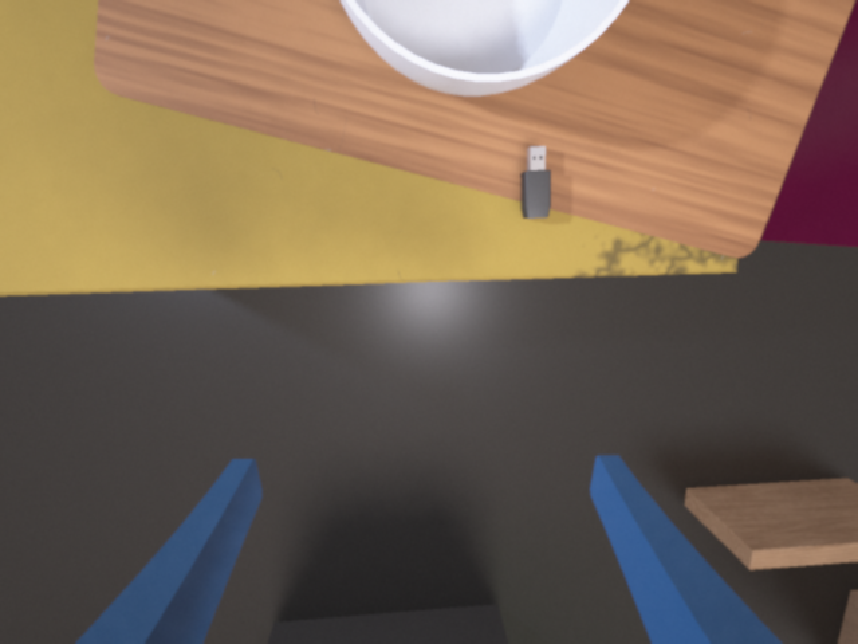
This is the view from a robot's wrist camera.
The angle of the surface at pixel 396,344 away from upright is 90°.
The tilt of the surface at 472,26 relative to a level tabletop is 0°.
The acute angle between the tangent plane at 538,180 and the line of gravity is 90°.
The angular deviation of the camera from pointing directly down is 14°.
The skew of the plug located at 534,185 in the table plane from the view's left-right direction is 87°.
